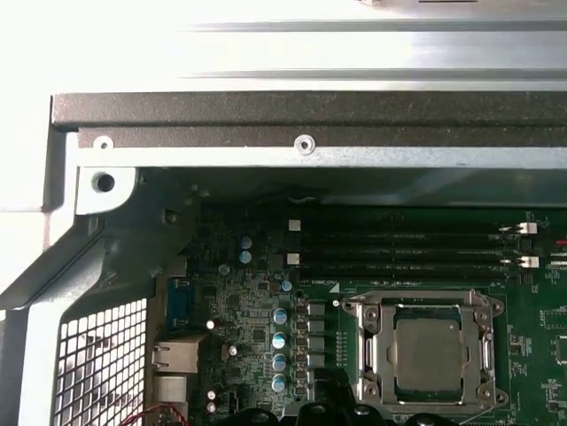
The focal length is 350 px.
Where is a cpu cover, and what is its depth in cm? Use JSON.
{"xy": [376, 351], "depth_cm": 21.4}
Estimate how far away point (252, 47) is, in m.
0.27
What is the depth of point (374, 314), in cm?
21.8
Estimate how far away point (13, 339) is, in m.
0.10
